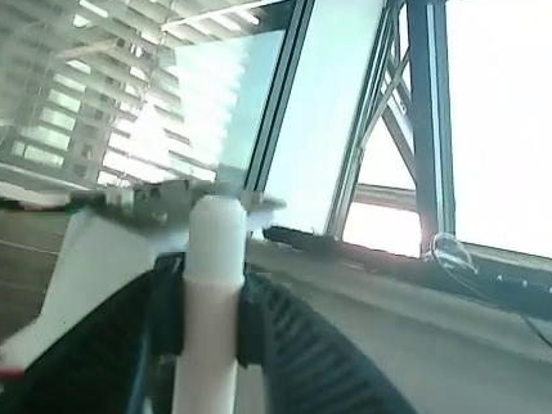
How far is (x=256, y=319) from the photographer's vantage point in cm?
11.7

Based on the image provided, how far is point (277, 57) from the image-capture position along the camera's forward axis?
765mm

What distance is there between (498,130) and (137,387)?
79.9 centimetres

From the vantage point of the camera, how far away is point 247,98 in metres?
0.743

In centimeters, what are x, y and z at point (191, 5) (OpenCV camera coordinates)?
(-10.4, -24.7, 69.3)

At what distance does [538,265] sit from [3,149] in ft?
2.109

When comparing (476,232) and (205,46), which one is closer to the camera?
(205,46)

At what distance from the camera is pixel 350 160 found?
82.9 centimetres

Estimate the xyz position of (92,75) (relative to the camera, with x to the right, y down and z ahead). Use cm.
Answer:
(-20.6, -14.7, 63.1)

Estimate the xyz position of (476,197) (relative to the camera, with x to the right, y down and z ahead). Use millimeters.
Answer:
(279, -14, 826)

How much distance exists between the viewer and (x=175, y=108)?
69.5 centimetres

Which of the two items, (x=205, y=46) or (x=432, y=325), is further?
(x=205, y=46)

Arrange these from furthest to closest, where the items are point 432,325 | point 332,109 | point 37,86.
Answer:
point 332,109, point 37,86, point 432,325

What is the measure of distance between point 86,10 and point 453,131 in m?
0.535

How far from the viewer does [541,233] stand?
76.0 centimetres

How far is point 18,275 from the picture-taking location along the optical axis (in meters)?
0.603

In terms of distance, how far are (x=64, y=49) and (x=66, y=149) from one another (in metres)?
0.109

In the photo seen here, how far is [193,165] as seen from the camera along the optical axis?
71.6 cm

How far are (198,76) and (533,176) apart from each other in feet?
1.473

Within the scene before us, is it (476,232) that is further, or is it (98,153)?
(476,232)

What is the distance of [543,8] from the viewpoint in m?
0.764

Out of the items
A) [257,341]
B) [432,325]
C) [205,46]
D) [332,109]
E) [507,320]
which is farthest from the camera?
[332,109]

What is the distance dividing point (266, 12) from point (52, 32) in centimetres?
28.5
